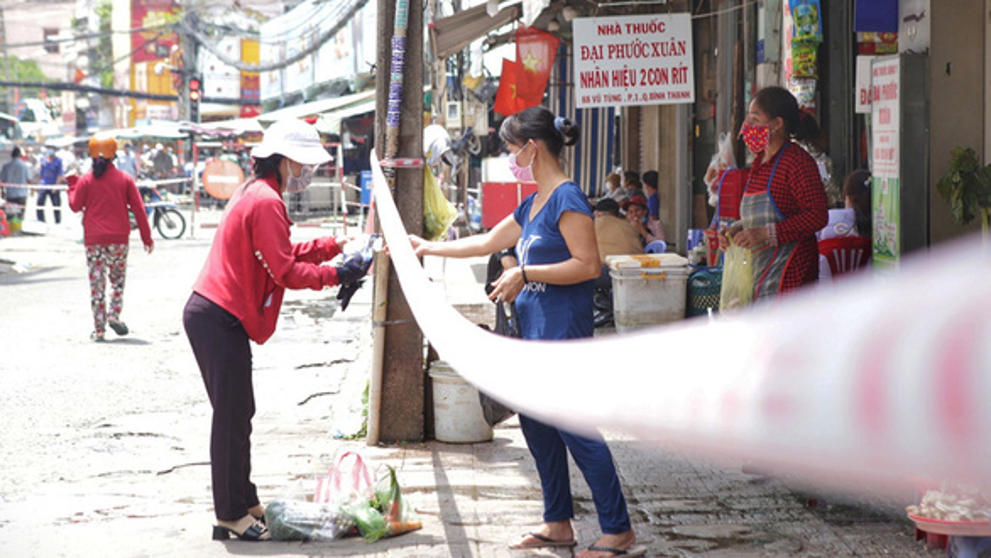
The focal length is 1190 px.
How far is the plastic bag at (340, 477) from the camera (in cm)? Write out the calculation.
Edges: (318, 480), (373, 480)
Actual size ≈ 25.6 cm
Size in the image = 373 - 318 = 55 px
Distance = focal length · actual size / size in the image = 1190 · 25.6 / 55 = 553.9 cm
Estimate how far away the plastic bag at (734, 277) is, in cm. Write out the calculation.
Edges: (736, 244), (731, 311)
Actual size ≈ 34.8 cm
Size in the image = √((736 - 731)² + (311 - 244)²) = 67 px
Distance = focal length · actual size / size in the image = 1190 · 34.8 / 67 = 618.1 cm
